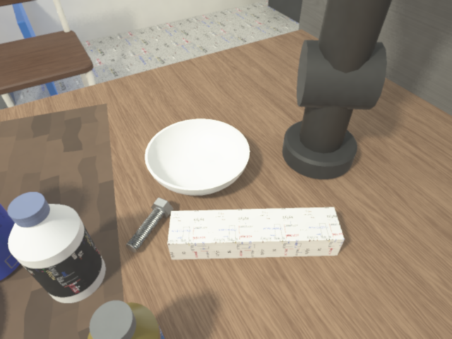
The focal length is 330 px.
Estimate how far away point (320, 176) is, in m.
0.476
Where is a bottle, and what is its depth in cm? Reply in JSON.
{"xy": [55, 248], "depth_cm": 30.0}
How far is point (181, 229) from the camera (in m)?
0.383
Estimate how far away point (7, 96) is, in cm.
162.2
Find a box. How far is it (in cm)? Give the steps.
Location: (254, 233)
Endpoints: (168, 235), (341, 231)
Apparent size = sqrt((341 - 168)**2 + (235 - 231)**2) = 173 px
Physical size ~ 19.9 cm
Depth = focal length * physical size / apparent size = 330 * 19.9 / 173 = 38.0 cm
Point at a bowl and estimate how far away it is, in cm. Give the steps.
Location: (197, 156)
Endpoints: (145, 157), (248, 157)
Apparent size = 248 - 145 = 103 px
Physical size ~ 14.7 cm
Depth = focal length * physical size / apparent size = 330 * 14.7 / 103 = 47.1 cm
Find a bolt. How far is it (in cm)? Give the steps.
Location: (150, 224)
Endpoints: (128, 249), (167, 201)
Apparent size = sqrt((167 - 128)**2 + (249 - 201)**2) = 62 px
Physical size ~ 7.6 cm
Depth = focal length * physical size / apparent size = 330 * 7.6 / 62 = 40.5 cm
